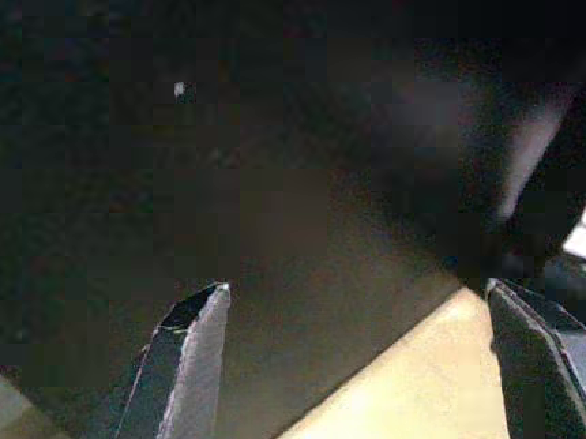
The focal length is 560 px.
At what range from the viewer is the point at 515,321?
95mm

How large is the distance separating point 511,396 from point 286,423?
23.45 inches

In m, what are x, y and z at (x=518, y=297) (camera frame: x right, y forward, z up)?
(0.040, 0.098, -0.014)

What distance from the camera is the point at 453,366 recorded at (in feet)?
2.542

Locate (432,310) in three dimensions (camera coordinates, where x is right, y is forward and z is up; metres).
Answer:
(0.197, 0.779, -0.129)

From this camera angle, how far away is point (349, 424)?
0.735 m

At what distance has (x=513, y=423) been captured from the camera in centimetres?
9.6

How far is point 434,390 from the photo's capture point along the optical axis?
0.757 meters

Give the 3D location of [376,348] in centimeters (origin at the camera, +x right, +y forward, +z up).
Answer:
(10.8, 70.7, -16.6)

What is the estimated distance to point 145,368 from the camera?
80mm

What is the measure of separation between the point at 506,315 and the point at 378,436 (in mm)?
684

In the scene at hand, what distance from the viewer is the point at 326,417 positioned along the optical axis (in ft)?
2.388

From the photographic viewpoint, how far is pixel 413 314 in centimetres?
72.7

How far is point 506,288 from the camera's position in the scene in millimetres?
104
